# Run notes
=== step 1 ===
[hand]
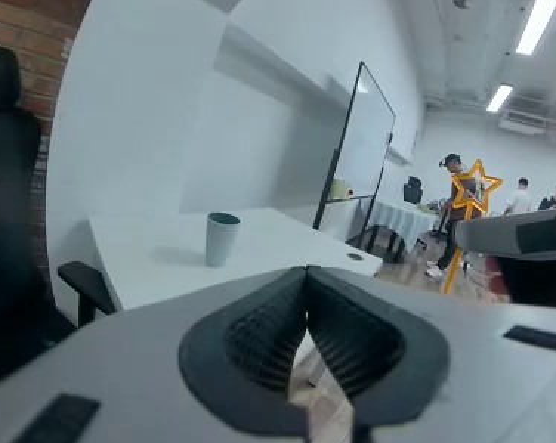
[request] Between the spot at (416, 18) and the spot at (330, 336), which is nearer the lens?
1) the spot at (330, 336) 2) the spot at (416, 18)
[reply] 1)
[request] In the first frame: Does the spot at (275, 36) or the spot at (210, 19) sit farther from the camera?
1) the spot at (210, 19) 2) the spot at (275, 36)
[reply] 2)
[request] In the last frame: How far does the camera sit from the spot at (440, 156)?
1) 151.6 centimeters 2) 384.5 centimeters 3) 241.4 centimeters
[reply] 2)
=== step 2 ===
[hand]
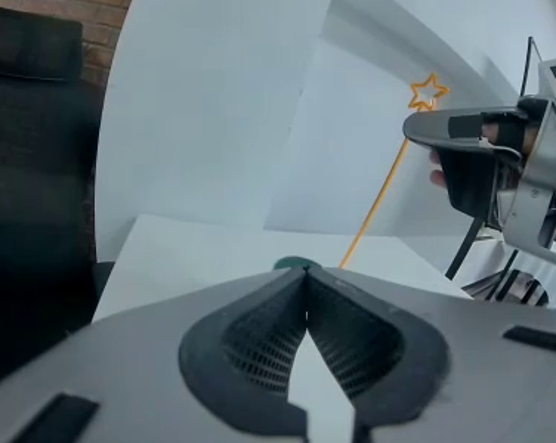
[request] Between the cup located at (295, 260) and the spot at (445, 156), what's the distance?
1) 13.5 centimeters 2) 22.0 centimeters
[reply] 2)
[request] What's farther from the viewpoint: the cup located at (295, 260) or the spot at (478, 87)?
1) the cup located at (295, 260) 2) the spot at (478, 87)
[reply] 2)
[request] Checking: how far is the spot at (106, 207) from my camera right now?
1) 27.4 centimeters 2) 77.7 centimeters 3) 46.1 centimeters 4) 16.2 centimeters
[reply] 3)
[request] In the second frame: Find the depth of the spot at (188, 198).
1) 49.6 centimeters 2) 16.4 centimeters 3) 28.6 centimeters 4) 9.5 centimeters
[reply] 1)
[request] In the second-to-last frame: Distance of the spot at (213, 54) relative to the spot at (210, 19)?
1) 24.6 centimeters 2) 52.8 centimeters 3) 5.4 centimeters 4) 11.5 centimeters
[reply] 4)
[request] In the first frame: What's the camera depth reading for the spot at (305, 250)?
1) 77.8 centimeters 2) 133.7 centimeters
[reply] 1)
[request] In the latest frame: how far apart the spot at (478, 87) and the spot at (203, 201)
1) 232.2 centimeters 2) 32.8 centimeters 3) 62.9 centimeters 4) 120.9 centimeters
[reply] 4)
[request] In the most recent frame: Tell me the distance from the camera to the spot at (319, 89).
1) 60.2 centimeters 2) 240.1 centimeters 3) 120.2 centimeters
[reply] 1)
